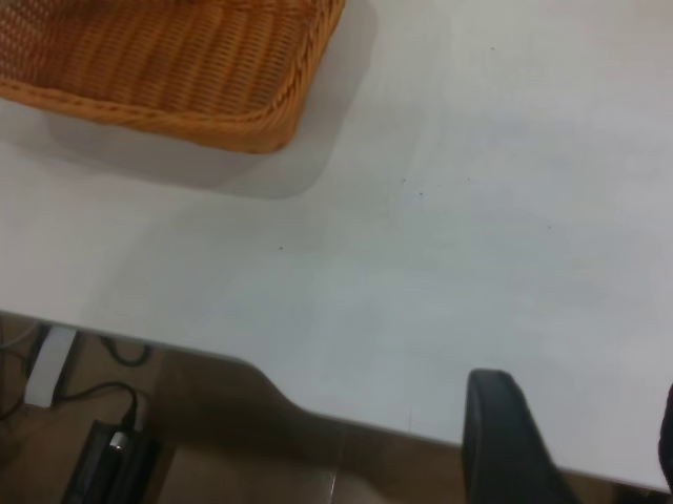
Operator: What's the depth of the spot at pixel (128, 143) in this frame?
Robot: Roughly 50.9 centimeters
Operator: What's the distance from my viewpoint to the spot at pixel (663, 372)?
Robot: Roughly 40.4 centimeters
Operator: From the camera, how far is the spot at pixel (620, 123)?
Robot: Roughly 47.1 centimeters
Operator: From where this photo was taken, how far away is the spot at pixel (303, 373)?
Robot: Roughly 42.5 centimeters
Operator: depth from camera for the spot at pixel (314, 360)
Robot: Roughly 42.8 centimeters
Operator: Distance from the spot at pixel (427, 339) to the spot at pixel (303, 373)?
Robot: Roughly 8.6 centimeters
